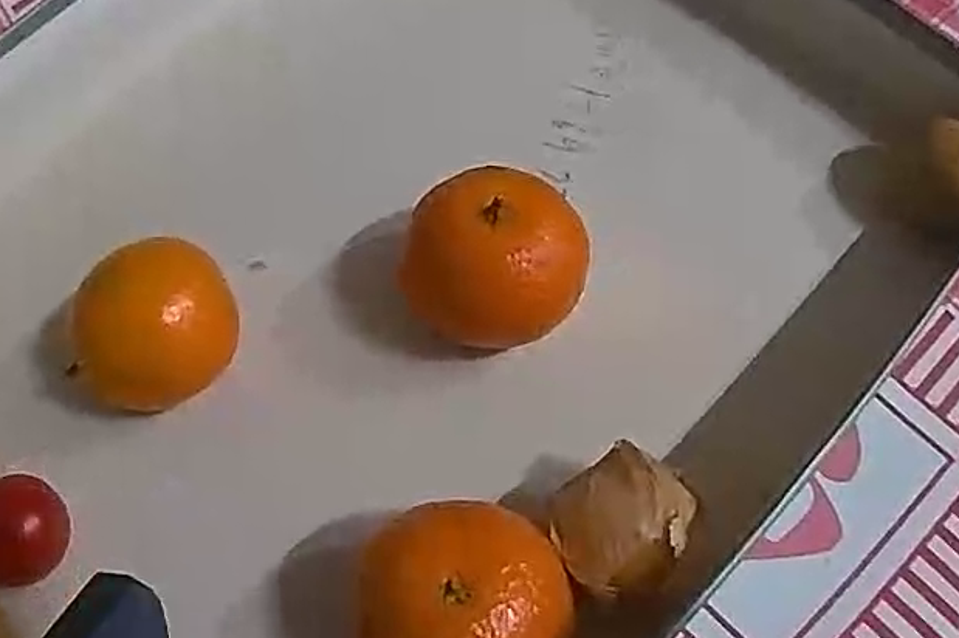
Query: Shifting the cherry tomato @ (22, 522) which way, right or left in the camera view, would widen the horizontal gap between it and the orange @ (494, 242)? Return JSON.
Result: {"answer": "left"}
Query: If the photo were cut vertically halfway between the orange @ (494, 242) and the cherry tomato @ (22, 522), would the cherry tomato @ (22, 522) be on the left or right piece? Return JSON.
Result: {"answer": "left"}
